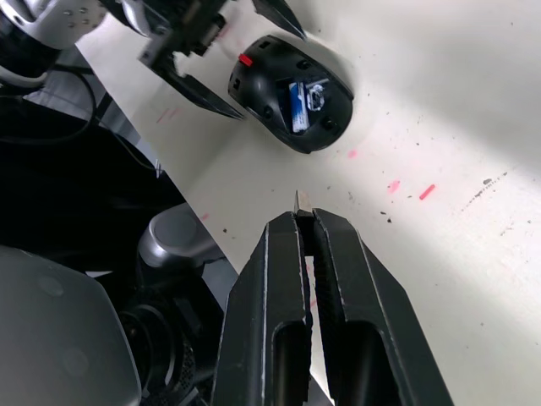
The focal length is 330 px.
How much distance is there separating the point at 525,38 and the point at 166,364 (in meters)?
0.38

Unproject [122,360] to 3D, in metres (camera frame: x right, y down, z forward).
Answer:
(-0.105, 0.115, 0.235)

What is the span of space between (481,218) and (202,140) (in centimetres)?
21.8

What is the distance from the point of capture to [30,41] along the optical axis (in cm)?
27.8

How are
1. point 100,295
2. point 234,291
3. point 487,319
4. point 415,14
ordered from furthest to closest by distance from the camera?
1. point 100,295
2. point 415,14
3. point 487,319
4. point 234,291

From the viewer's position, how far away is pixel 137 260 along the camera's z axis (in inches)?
17.57

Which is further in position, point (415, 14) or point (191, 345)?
point (191, 345)

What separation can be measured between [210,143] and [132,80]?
0.15m

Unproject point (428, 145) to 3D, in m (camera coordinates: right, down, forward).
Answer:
(0.097, -0.033, 0.201)

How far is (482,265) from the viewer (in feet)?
0.59

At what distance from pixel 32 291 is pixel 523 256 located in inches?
11.81

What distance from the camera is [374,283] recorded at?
6.7cm

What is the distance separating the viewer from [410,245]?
199 mm

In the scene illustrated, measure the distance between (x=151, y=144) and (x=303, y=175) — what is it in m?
0.17

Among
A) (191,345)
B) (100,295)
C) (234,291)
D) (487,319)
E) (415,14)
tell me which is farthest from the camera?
(191,345)

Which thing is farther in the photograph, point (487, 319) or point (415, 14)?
point (415, 14)

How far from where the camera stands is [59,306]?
0.750ft

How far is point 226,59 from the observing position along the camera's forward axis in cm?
29.1

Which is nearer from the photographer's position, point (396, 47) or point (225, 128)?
point (396, 47)

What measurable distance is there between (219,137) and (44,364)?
0.20 meters

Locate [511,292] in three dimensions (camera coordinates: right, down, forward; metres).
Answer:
(0.127, 0.048, 0.171)

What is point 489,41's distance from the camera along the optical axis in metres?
0.19

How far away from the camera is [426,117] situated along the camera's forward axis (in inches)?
8.03
